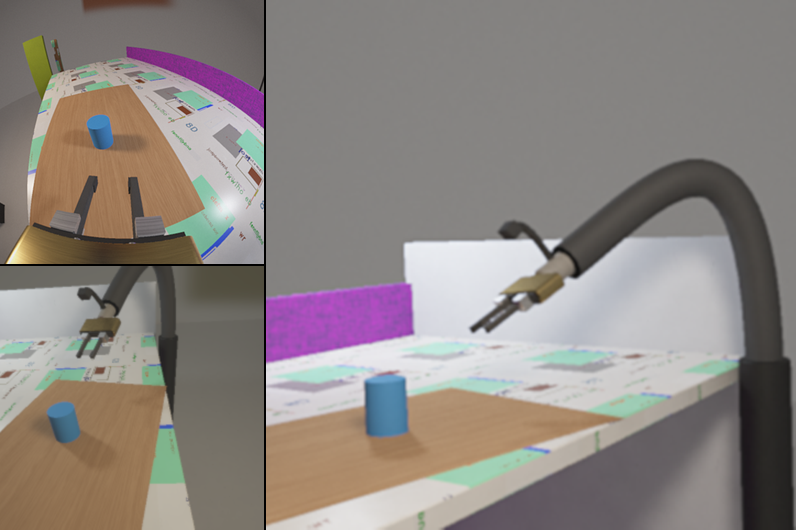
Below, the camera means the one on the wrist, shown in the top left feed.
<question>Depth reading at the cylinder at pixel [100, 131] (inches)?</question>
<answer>Close to 10.9 inches.</answer>
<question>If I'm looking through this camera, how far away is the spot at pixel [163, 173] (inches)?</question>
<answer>Depth: 10.4 inches.</answer>
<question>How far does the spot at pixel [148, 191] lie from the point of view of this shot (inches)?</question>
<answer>Roughly 9.2 inches.</answer>
